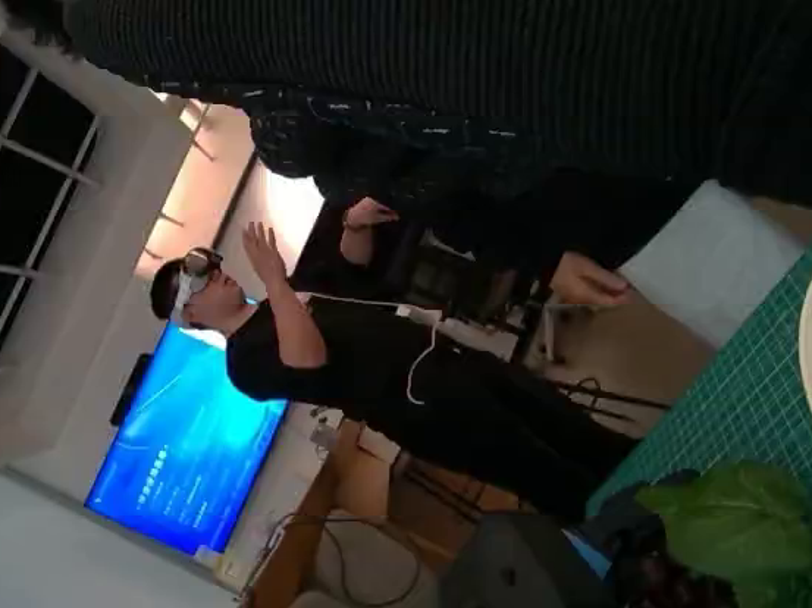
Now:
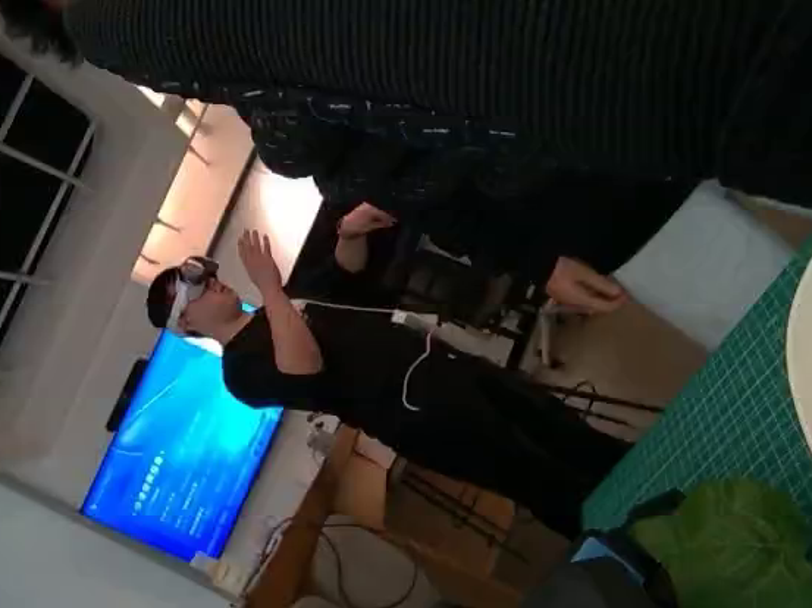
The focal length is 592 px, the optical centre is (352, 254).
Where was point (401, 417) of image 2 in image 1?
[406, 411]
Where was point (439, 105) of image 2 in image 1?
on the gripper
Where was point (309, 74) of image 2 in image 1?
on the gripper
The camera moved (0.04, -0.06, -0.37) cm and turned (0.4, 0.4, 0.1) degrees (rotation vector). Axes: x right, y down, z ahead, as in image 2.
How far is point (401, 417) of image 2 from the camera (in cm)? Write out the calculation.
Same point in image 1: (406, 411)
Lens distortion: small
With the camera's turn undone = (406, 411) rotated by (-0.4, -0.4, -0.1) degrees = (402, 415)
Disparity in y = 415 − 417 = -2 px, too small to triangulate
Depth ≈ 124.5 cm
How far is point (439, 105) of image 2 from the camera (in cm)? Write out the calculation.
Same point in image 1: it moves with the camera, so can't triangulate
Depth ≈ 7.4 cm
